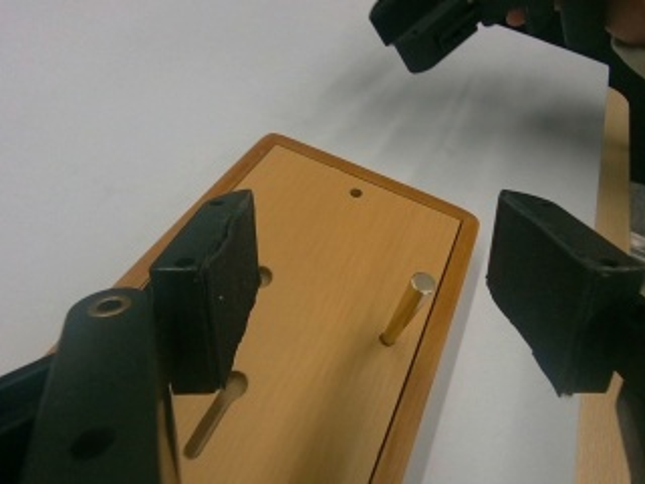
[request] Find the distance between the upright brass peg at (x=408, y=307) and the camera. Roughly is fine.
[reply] It's roughly 15 cm from the lens.
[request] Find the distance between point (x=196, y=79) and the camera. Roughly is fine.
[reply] It's roughly 30 cm from the lens.
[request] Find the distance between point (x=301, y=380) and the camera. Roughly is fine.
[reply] It's roughly 15 cm from the lens.
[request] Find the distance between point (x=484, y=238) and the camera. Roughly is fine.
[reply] It's roughly 24 cm from the lens.
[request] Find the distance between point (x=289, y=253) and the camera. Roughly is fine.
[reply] It's roughly 19 cm from the lens.
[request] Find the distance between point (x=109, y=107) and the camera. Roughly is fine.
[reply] It's roughly 27 cm from the lens.
